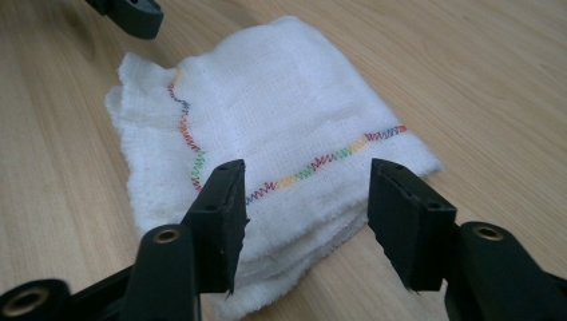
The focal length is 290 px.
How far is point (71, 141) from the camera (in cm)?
16.9
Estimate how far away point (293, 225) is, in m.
0.13
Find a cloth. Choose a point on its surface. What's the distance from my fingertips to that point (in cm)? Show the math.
Where the fingertips would meet: at (306, 177), depth ≈ 11.2 cm
Cloth: at (268, 102), depth ≈ 15.2 cm
Ahead = object depth - fingertip depth = 15.2 - 11.2 = 4.0 cm
Right of the fingertips ≈ -1.7 cm
Down from the fingertips ≈ -3.7 cm
Total distance = sqrt(ahead^2 + right^2 + down^2) = sqrt(4.0^2 + (-1.7)^2 + (-3.7)^2) = 5.7 cm
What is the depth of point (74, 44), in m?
0.21
